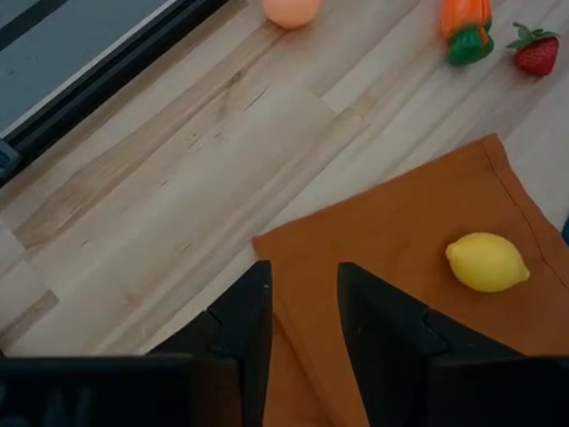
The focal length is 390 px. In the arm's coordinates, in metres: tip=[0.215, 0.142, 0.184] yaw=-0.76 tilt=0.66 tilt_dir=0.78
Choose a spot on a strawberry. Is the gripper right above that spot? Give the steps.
Strawberry: pixel (536, 46)
Spot straight below the gripper: (282, 319)
Gap right in the picture ≈ 0.224 m
Gap up in the picture ≈ 0.226 m
Picture right, in the arm's axes = (cos(yaw), sin(yaw)) = (cos(-0.76), sin(-0.76)) = (0.725, -0.689)
Picture up, in the arm's axes = (-sin(yaw), cos(yaw)) = (0.689, 0.725)
Move = gap right · picture right + gap up · picture up = 0.224 · (0.725, -0.689) + 0.226 · (0.689, 0.725) = (0.318, 0.010) m
Target = tip + move = (0.215, 0.142) + (0.318, 0.010) = (0.533, 0.152) m
Length of the move = √(0.318² + 0.010²) = 0.318 m
Lined up (within 0.02 m)? 0.318 ≥ 0.02, so no
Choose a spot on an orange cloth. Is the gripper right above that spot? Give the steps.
Orange cloth: pixel (385, 230)
Spot straight below the gripper: (282, 319)
Gap right in the picture ≈ 0.084 m
Gap up in the picture ≈ 0.068 m
Picture right, in the arm's axes = (cos(yaw), sin(yaw)) = (cos(-0.76), sin(-0.76)) = (0.725, -0.689)
Picture up, in the arm's axes = (-sin(yaw), cos(yaw)) = (0.689, 0.725)
Move = gap right · picture right + gap up · picture up = 0.084 · (0.725, -0.689) + 0.068 · (0.689, 0.725) = (0.108, -0.009) m
Target = tip + move = (0.215, 0.142) + (0.108, -0.009) = (0.323, 0.133) m
Length of the move = √(0.108² + (-0.009)²) = 0.108 m
Lined up (within 0.02 m)? 0.108 ≥ 0.02, so no
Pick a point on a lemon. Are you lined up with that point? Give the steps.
Lemon: pixel (486, 261)
Spot straight below the gripper: (282, 319)
Gap right in the picture ≈ 0.146 m
Gap up in the picture ≈ 0.037 m
Picture right, in the arm's axes = (cos(yaw), sin(yaw)) = (cos(-0.76), sin(-0.76)) = (0.725, -0.689)
Picture up, in the arm's axes = (-sin(yaw), cos(yaw)) = (0.689, 0.725)
Move = gap right · picture right + gap up · picture up = 0.146 · (0.725, -0.689) + 0.037 · (0.689, 0.725) = (0.131, -0.074) m
Target = tip + move = (0.215, 0.142) + (0.131, -0.074) = (0.346, 0.068) m
Length of the move = √(0.131² + (-0.074)²) = 0.150 m
Lined up (within 0.02 m)? 0.150 ≥ 0.02, so no
